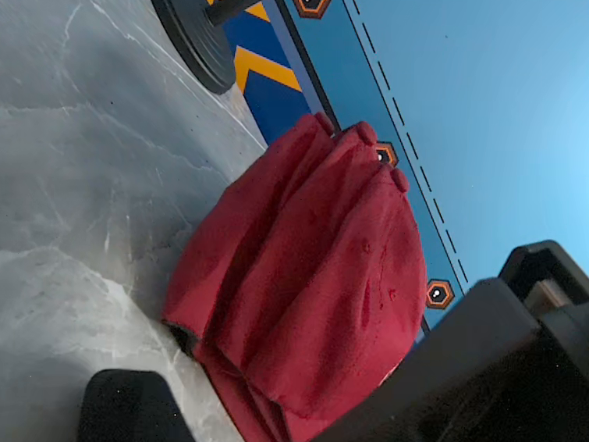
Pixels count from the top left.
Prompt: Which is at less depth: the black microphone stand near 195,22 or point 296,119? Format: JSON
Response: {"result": "black microphone stand near 195,22"}

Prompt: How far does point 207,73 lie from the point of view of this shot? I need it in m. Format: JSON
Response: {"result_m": 0.494}

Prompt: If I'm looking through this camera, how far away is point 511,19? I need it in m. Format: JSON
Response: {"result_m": 0.628}

